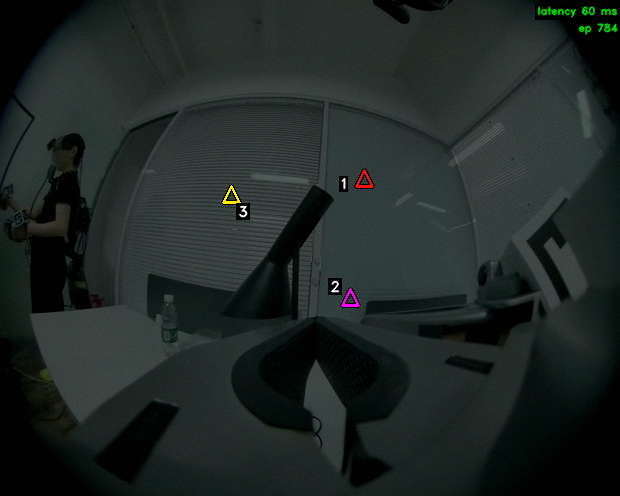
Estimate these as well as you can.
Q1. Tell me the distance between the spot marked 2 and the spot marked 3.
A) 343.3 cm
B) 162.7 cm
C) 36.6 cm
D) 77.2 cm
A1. D

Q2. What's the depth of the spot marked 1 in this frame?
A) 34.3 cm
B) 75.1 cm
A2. B

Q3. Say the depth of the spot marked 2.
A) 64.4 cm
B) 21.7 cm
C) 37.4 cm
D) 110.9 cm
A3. A

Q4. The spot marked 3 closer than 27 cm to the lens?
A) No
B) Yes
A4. A

